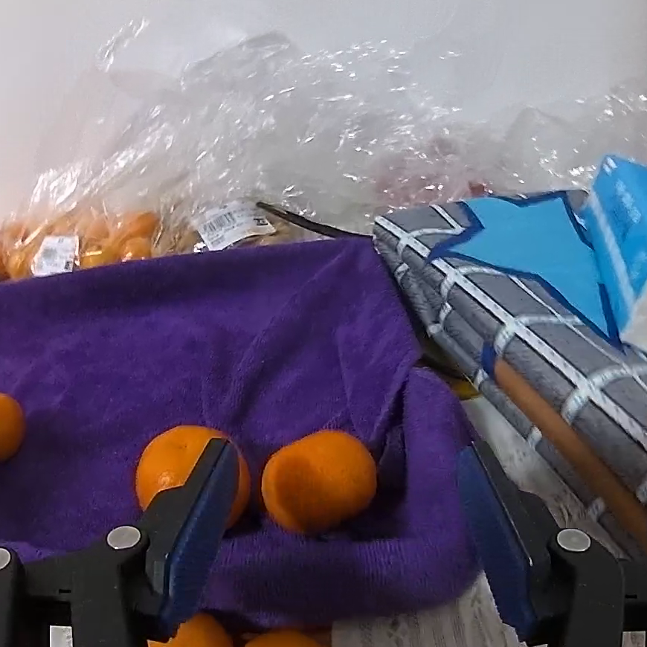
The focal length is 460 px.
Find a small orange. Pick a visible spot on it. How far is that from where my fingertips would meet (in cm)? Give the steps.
Where the fingertips would meet: pixel (352, 457), depth: about 12.9 cm
Small orange: pixel (321, 478), depth: about 14.1 cm
Ahead = object depth - fingertip depth = 14.1 - 12.9 = 1.2 cm
Right of the fingertips: about -1.0 cm
Down from the fingertips: about 1.1 cm
Distance = sqrt(ahead^2 + right^2 + down^2) = sqrt(1.2^2 + (-1.0)^2 + 1.1^2) = 1.9 cm
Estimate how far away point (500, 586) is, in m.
0.077
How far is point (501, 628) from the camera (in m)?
0.126
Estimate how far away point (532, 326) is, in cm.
18.1
